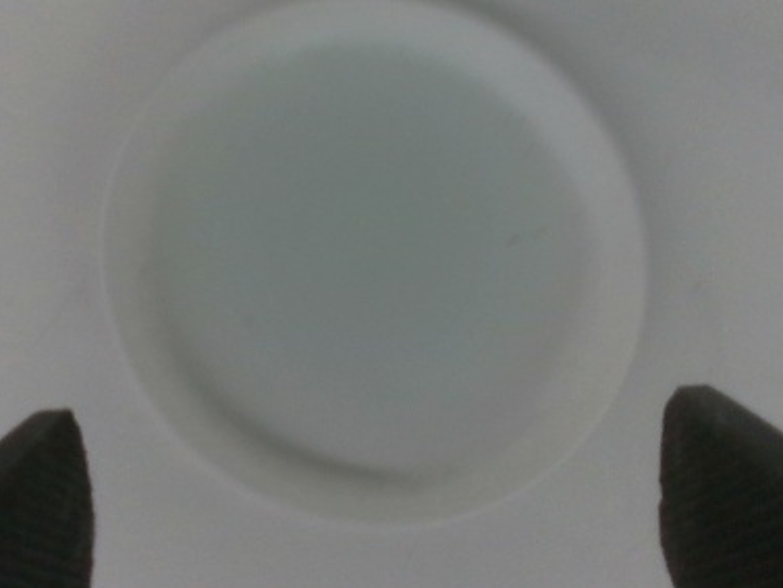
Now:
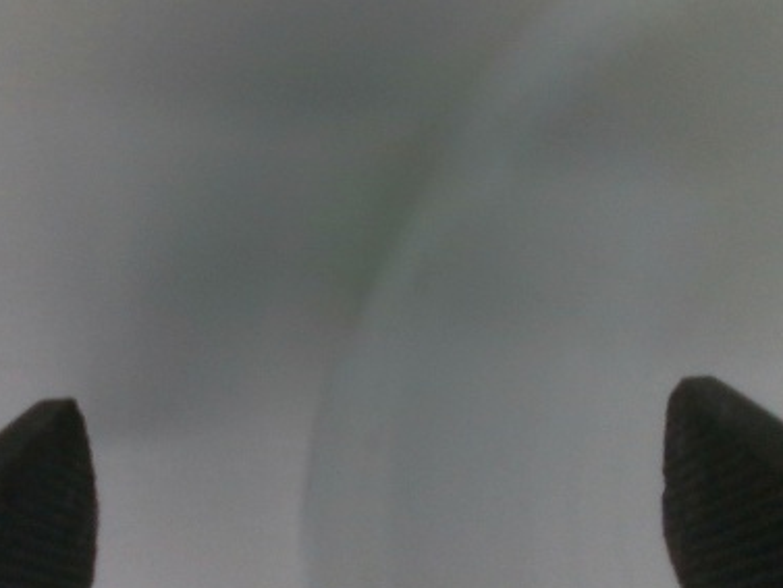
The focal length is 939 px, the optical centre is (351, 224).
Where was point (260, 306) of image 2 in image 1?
[87, 146]
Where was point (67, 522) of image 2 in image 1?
on the gripper
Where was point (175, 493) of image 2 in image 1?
[33, 212]
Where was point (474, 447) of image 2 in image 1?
[165, 217]
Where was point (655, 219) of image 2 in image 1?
[260, 145]
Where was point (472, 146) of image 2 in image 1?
[187, 101]
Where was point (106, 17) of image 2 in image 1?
[53, 31]
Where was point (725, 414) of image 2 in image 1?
on the gripper
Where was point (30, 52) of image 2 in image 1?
[20, 37]
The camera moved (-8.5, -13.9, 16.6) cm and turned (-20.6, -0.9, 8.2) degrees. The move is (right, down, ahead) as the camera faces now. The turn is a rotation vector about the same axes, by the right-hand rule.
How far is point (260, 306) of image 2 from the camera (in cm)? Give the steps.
Same point in image 1: (87, 146)
Lens distortion: small
Corrected for the turn = (87, 146) rotated by (20.6, 0.9, -8.2) degrees = (44, -175)
Disparity in y = -175 - 306 = -481 px
Pixels from centre = -175 - 224 = -399 px
Depth = (focal length * move down - pixels from centre * move ahead) / disparity = (939 * (-13.9) - (-399) * 16.6) / (-481) = (-13052.1 - (-6623.4)) / (-481) = -6428.7 / (-481) = 13.4 cm
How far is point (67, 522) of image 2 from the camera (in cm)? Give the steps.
Same point in image 1: it moves with the camera, so can't triangulate
Estimated depth ~ 11.2 cm
